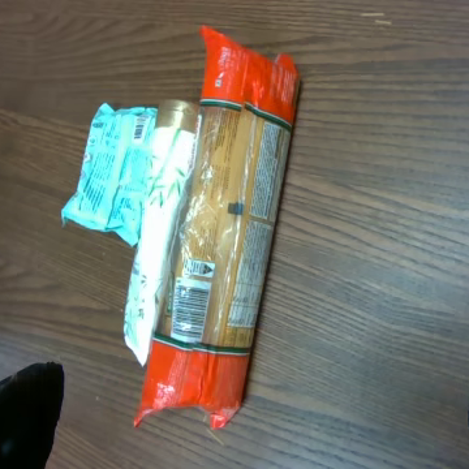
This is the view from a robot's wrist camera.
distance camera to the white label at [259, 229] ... 33 centimetres
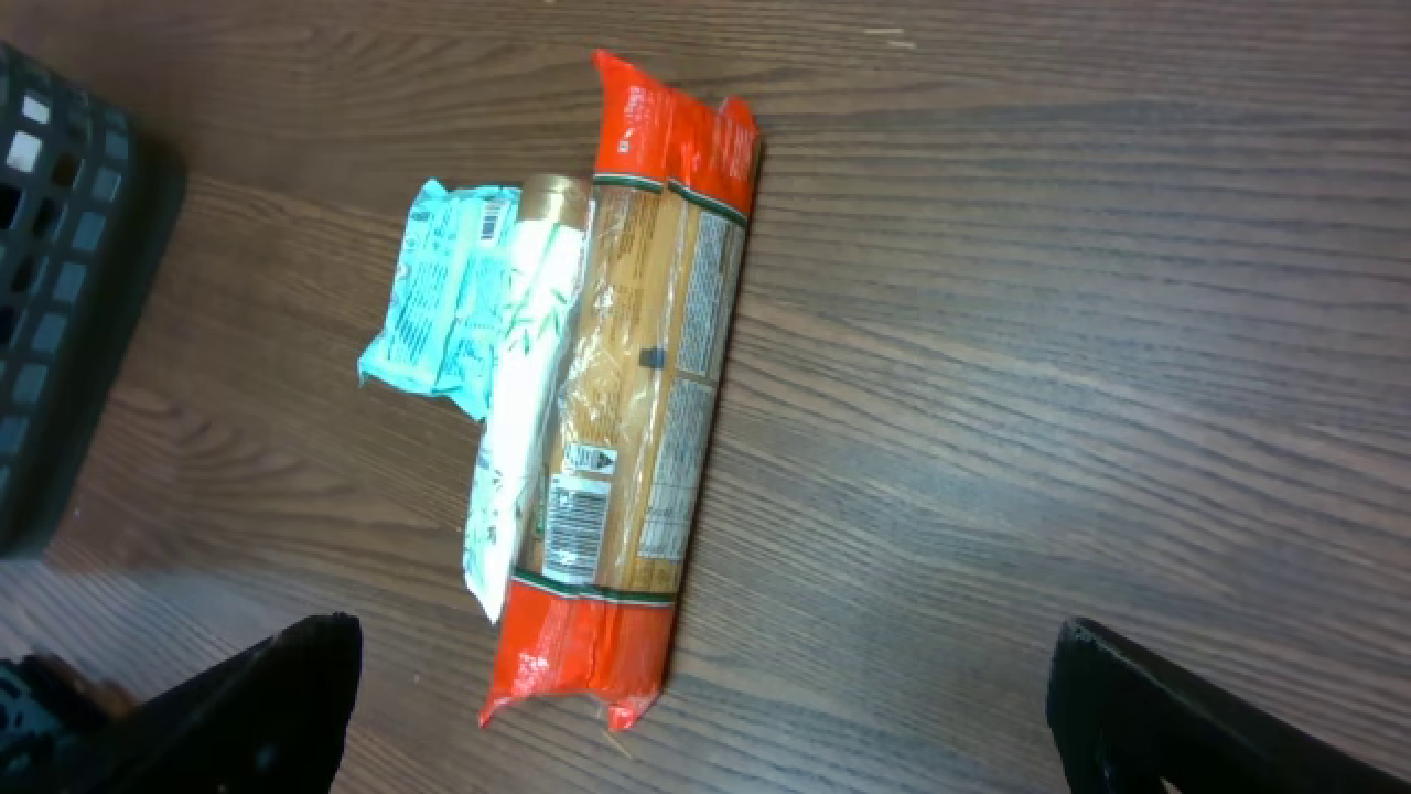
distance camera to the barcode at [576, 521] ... 31 centimetres
